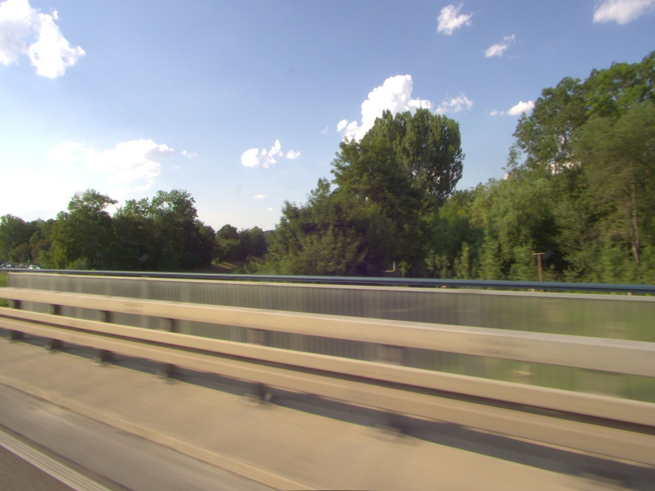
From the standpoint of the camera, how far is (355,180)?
43.2m

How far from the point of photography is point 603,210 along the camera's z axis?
132ft

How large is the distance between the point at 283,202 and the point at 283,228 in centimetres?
223

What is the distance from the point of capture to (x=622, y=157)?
108 ft

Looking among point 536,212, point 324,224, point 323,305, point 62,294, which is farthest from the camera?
point 536,212

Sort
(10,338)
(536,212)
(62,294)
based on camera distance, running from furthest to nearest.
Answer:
1. (536,212)
2. (10,338)
3. (62,294)

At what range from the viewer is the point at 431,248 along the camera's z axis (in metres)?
40.6

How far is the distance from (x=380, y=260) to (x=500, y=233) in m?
20.1

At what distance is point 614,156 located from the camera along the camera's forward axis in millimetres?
32948

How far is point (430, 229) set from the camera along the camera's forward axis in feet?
141

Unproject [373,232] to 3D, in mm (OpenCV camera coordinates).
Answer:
(3243, -910, 28408)

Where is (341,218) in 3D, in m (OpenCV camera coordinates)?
(0.90, -1.70, 26.52)

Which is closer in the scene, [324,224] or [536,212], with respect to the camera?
[324,224]

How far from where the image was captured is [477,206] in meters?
48.3

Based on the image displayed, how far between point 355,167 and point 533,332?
30.1m

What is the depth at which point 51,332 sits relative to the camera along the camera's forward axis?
5.78 meters

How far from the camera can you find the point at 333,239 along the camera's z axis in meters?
24.7

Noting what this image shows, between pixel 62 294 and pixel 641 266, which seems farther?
pixel 641 266

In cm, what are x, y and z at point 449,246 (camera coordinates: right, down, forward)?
(1290, 15, 4237)

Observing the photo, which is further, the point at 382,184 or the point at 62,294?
the point at 382,184

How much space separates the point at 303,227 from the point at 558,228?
96.3 feet

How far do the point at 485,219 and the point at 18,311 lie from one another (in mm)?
47457

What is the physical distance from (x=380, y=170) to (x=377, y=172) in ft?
5.54
